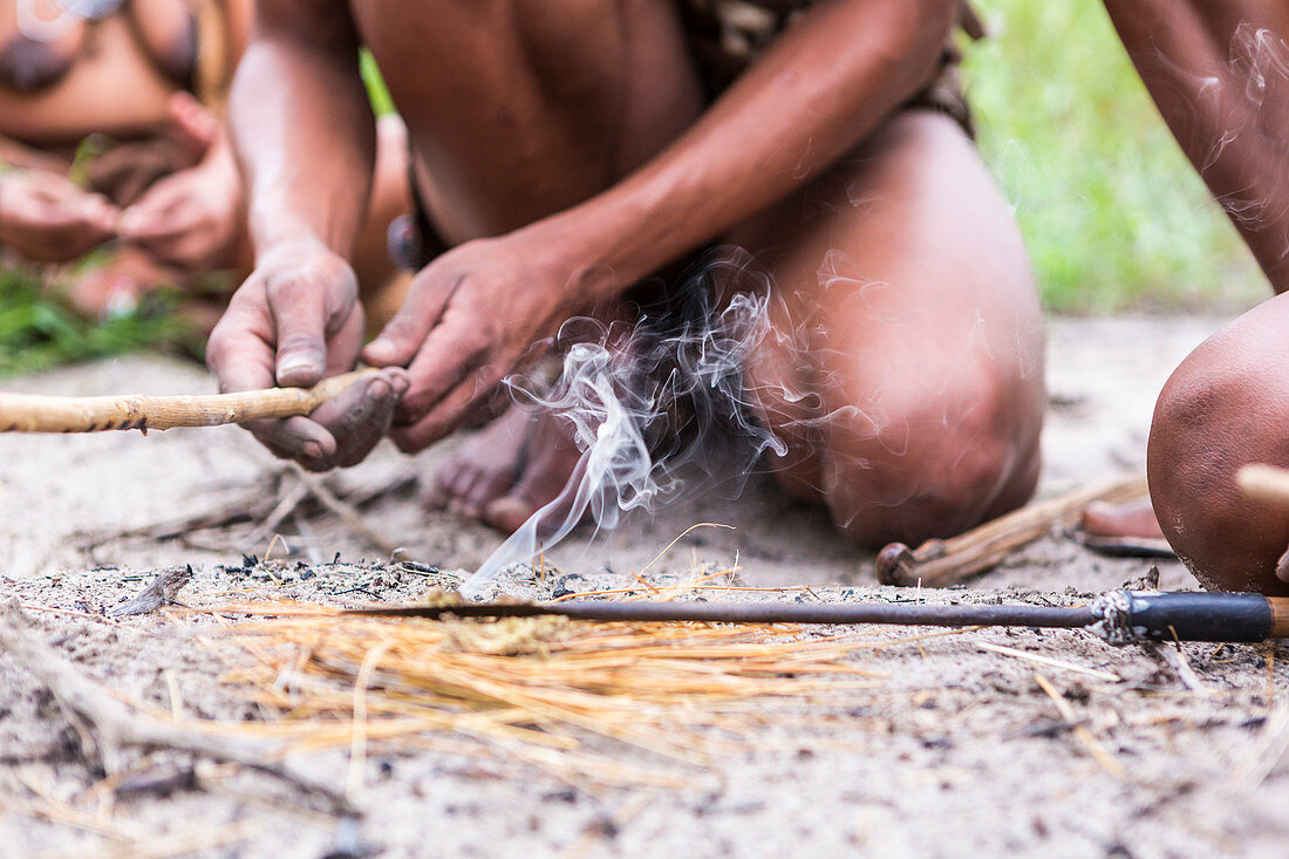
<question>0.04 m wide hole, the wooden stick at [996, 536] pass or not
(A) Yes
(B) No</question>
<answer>(A)</answer>
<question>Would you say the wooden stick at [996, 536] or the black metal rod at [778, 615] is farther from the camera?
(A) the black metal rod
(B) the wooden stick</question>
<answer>(B)</answer>
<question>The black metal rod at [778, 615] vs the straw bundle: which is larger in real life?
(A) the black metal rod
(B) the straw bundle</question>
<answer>(A)</answer>
